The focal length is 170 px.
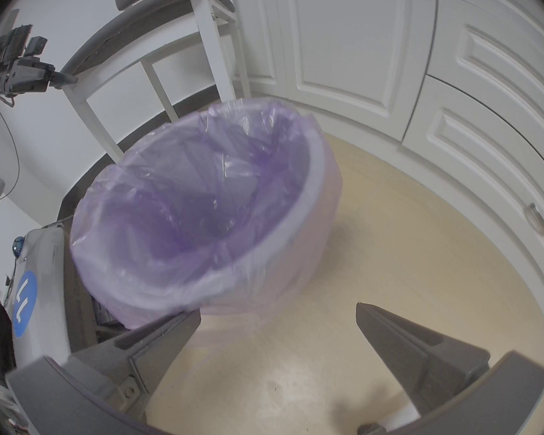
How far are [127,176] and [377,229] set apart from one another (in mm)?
415

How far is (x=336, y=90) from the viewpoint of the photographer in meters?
0.377

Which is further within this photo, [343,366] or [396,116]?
[396,116]

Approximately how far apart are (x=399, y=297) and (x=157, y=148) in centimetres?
42.7

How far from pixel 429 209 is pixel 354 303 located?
0.301 meters

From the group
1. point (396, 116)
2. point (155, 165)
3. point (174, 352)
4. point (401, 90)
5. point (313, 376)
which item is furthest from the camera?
point (396, 116)

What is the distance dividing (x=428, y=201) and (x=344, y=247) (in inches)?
10.62

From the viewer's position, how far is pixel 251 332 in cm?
25.2

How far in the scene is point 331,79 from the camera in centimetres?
36.1

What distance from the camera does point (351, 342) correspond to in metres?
0.221

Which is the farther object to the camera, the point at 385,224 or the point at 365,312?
the point at 385,224

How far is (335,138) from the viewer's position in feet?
1.630

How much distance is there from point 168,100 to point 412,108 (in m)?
0.786

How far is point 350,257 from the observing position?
305mm

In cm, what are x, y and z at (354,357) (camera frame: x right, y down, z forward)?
(13.2, 22.5, 20.5)

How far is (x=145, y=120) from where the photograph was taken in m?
0.679

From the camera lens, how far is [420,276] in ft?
0.816

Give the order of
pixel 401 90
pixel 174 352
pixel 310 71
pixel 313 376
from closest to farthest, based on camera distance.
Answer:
pixel 174 352 < pixel 313 376 < pixel 401 90 < pixel 310 71

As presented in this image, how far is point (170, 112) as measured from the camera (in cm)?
56.6

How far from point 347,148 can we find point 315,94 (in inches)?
7.47

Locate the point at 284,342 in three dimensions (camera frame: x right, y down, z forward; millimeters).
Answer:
(21, 203, 237)

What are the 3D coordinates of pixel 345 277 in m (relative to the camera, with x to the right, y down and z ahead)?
(0.135, 0.110, 0.287)

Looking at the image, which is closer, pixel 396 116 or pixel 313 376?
pixel 313 376
